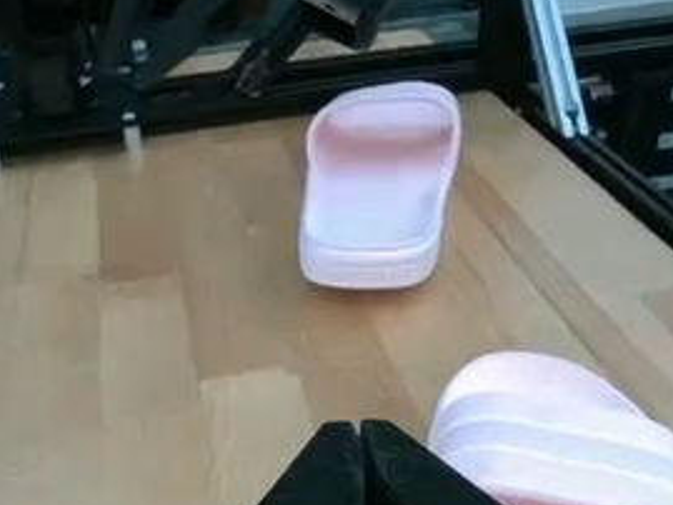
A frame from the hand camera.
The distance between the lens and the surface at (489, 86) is 692mm.
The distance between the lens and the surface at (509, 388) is 329mm.
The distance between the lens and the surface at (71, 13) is 595mm.
